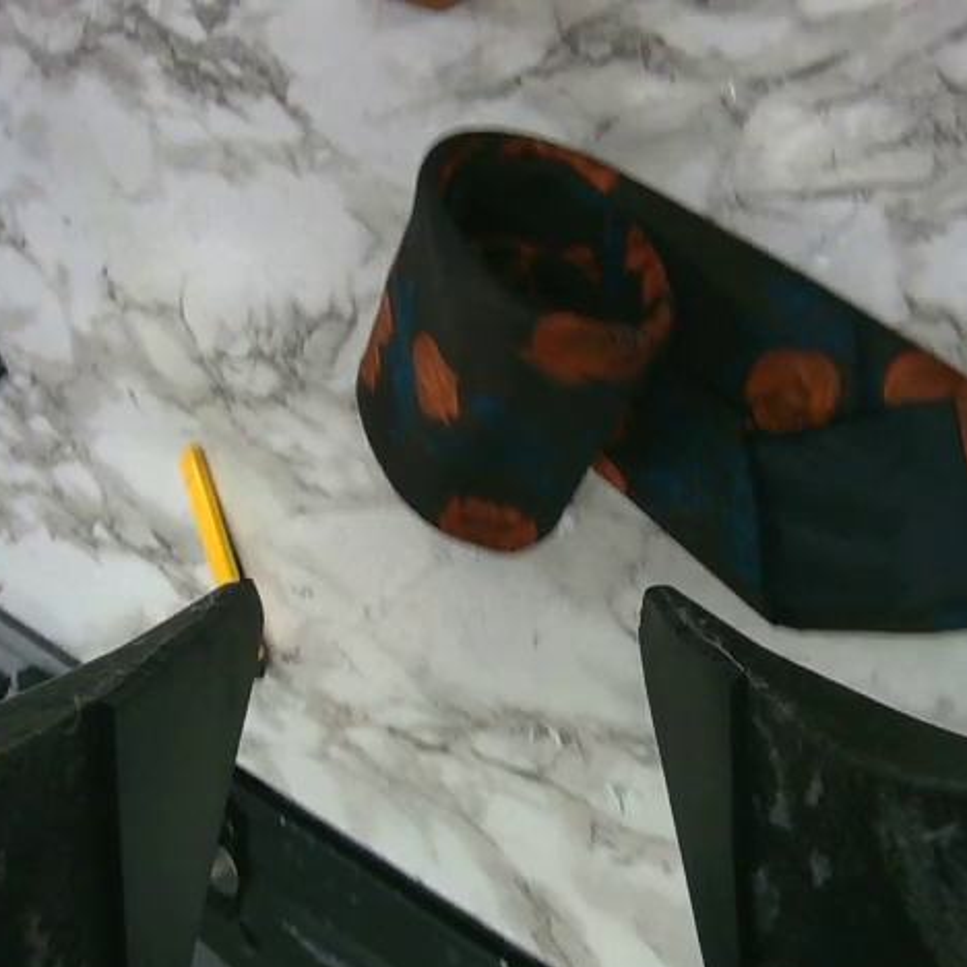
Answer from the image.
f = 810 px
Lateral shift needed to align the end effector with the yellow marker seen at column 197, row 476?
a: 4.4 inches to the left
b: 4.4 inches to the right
a

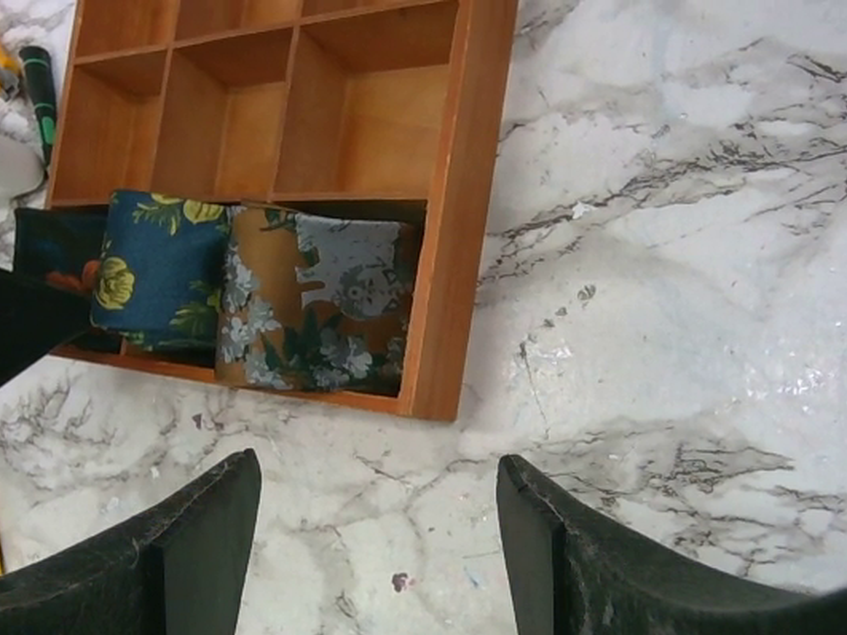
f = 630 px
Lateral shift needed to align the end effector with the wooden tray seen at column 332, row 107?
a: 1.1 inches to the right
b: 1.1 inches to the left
b

